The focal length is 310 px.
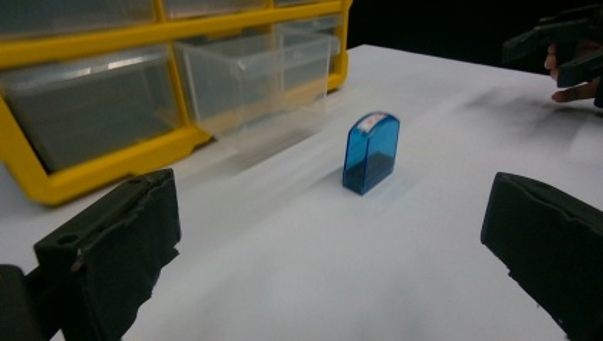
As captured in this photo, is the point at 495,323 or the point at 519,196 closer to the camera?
the point at 519,196

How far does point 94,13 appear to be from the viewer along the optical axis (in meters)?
0.22

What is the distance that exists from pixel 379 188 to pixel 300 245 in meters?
0.09

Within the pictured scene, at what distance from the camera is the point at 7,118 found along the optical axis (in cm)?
20.2

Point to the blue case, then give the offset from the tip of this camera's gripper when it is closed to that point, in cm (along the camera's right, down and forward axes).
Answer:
(370, 152), offset (4.4, -2.2, 12.8)

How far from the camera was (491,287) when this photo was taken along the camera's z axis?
0.611ft

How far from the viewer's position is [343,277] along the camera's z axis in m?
0.19

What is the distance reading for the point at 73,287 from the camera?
0.06 metres

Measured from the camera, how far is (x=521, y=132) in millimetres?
349

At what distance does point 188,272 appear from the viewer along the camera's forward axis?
0.642ft

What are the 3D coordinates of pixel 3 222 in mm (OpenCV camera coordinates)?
(-227, 39, 234)

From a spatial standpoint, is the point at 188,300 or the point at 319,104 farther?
the point at 319,104

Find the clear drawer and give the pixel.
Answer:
(249, 70)

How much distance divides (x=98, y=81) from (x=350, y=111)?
0.27 metres

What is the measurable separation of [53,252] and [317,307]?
0.485 ft

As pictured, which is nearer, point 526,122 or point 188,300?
point 188,300

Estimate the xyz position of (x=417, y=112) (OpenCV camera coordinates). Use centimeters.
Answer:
(14.9, -7.4, 39.6)

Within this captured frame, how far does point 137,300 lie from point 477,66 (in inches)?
25.48

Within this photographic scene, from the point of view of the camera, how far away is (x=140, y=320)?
17.0 cm
